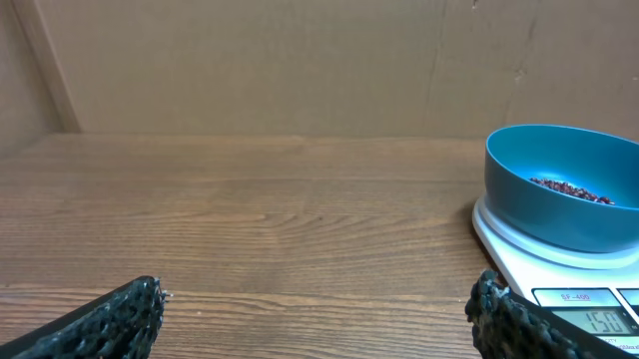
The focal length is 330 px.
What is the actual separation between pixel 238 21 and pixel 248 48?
0.043 meters

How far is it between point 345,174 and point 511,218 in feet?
0.781

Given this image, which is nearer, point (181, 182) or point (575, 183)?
point (575, 183)

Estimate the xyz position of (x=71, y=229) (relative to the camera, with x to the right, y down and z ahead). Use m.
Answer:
(-0.295, 0.059, 0.379)

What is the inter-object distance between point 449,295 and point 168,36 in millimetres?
563

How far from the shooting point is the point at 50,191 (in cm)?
45.0

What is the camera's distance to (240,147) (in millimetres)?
575

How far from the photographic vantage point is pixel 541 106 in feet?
1.887

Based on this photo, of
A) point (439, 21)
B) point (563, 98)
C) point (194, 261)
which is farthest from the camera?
point (563, 98)

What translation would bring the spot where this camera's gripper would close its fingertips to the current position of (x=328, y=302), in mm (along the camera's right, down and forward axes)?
(8, 76, 196)

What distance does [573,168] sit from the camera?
14.78 inches

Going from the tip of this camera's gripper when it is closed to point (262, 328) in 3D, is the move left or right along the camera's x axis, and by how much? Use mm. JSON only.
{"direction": "left", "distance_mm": 48}

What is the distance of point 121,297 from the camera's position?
0.257 ft

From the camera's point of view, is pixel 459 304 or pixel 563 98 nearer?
pixel 459 304

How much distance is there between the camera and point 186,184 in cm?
46.4

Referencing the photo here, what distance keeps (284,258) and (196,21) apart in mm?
422

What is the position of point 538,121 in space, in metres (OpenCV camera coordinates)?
(0.399, -0.108, 0.589)

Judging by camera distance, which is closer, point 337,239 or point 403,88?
point 337,239

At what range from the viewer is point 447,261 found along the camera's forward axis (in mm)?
333

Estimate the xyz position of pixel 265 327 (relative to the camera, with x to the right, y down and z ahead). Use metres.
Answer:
(-0.047, 0.123, 0.270)

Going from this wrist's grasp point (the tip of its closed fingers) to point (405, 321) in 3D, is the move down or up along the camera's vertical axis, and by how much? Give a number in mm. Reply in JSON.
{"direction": "down", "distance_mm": 86}

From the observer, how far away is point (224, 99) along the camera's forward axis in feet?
1.935

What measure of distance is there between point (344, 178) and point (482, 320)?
388 mm

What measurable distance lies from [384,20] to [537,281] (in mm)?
425

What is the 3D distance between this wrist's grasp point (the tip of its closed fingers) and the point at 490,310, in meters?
0.048

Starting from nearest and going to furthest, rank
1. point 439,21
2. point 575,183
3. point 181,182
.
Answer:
point 575,183
point 181,182
point 439,21

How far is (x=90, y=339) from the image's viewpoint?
0.223ft
